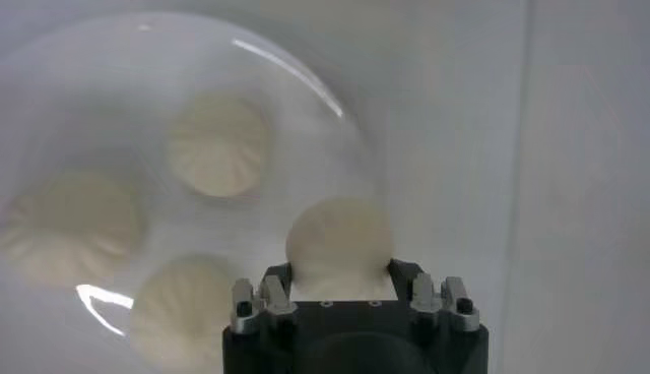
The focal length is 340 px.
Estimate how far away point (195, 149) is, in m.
0.271
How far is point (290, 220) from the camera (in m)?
0.296
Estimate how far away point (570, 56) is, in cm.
37.7
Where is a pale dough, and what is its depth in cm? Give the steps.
Position in the image: (219, 135)
Opposite edges: (169, 133), (266, 158)
Span in pixels = √((266 - 169)² + (158 - 133)²) = 100 px
Real span ≈ 7.8 cm
Distance = focal length × real span / span in pixels = 340 × 7.8 / 100 = 26.5 cm
